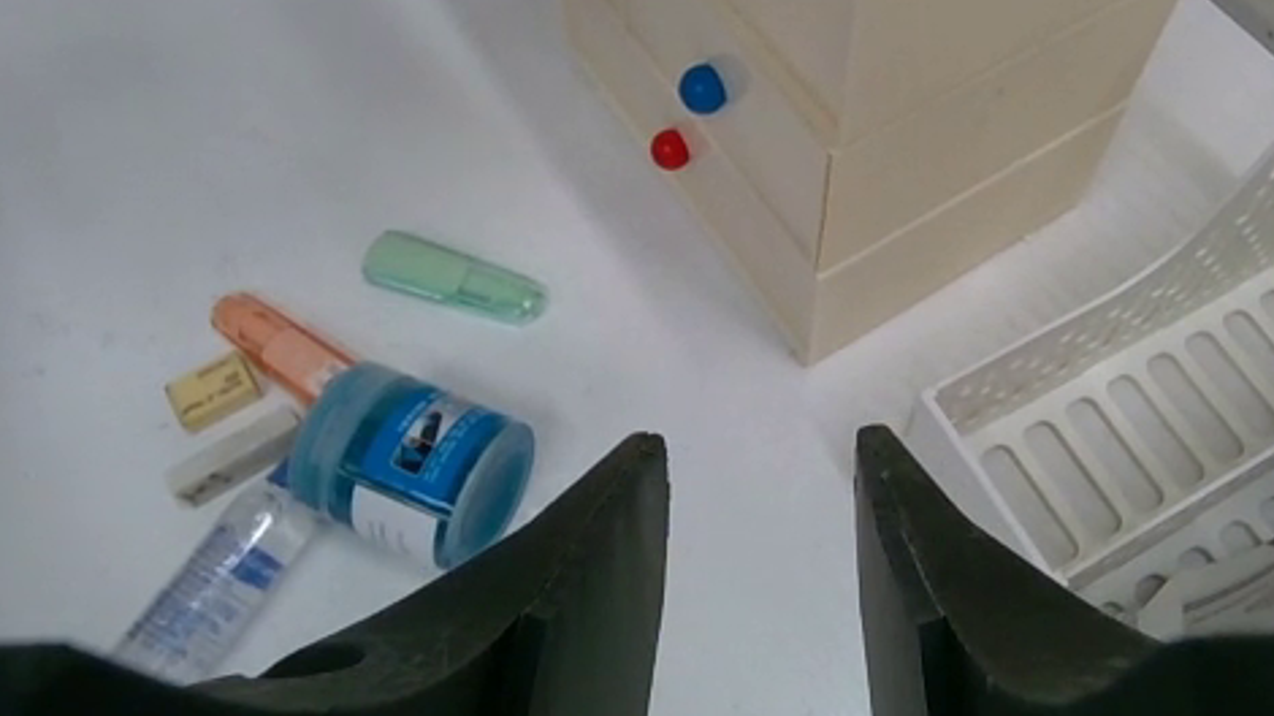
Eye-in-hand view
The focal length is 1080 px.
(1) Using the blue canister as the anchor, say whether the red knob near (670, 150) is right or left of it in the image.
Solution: Right.
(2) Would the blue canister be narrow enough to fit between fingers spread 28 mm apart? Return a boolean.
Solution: False
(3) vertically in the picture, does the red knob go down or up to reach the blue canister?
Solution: Down.
